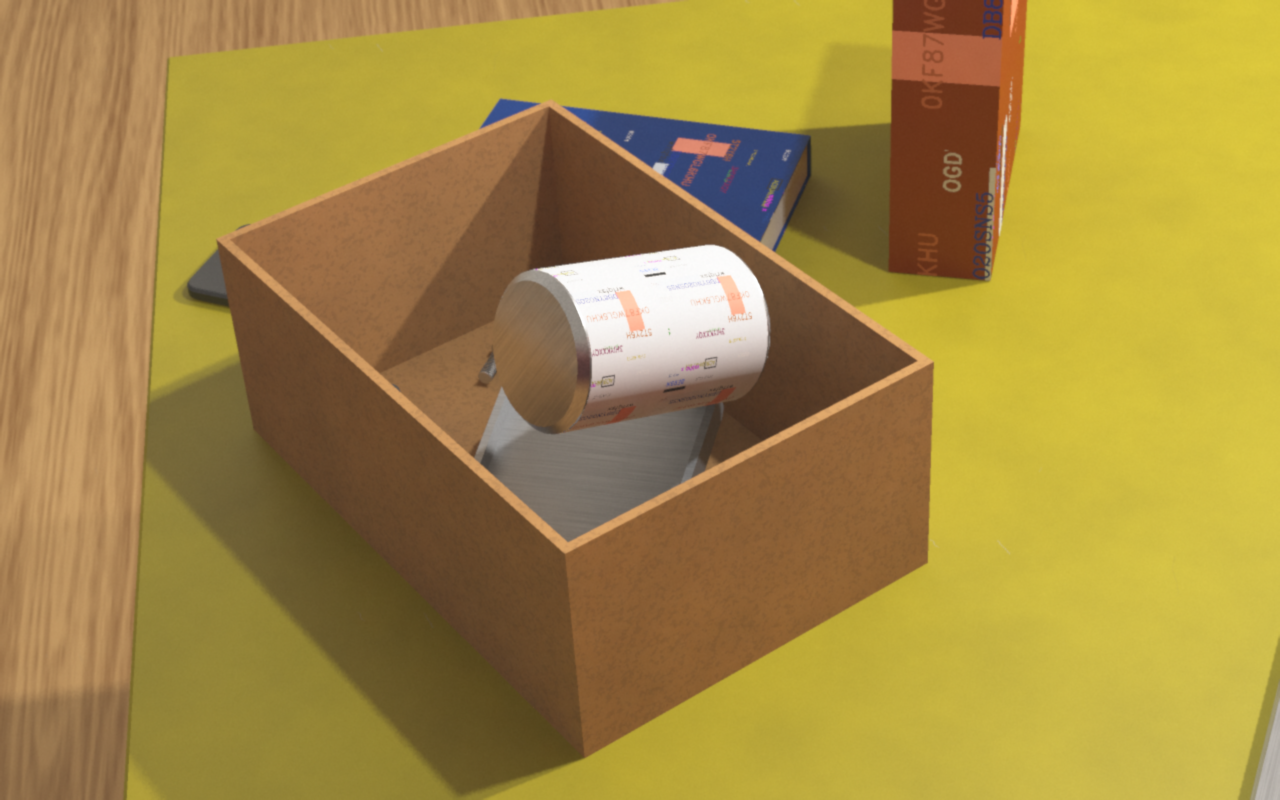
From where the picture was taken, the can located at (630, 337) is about 103.5 cm away.
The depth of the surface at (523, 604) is 101.7 cm.
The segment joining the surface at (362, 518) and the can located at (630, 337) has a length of 19.0 cm.
